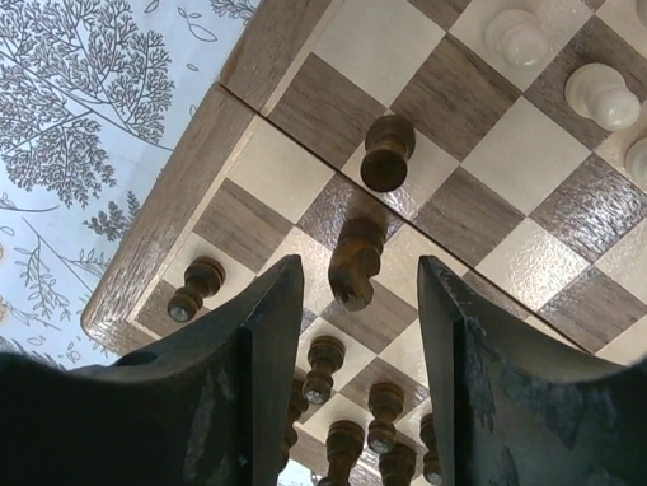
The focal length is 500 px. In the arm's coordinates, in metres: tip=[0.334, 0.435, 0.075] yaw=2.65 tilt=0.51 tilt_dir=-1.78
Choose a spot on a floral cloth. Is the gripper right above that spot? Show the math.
Floral cloth: pixel (101, 6)
Where the gripper would land: (362, 250)
Error right in the picture ≈ -0.107 m
Error up in the picture ≈ 0.073 m
Picture right, in the arm's axes = (cos(yaw), sin(yaw)) = (cos(2.65), sin(2.65)) = (-0.882, 0.472)
Picture up, in the arm's axes = (-sin(yaw), cos(yaw)) = (-0.472, -0.882)
Move = error right × picture right + error up × picture up = -0.107 × (-0.882, 0.472) + 0.073 × (-0.472, -0.882) = (0.060, -0.115) m
New position = tip + move = (0.334, 0.435) + (0.060, -0.115) = (0.394, 0.320) m
Distance to move = √(0.060² + (-0.115)²) = 0.130 m
Lined up (within 0.02 m)? 0.130 ≥ 0.02, so no
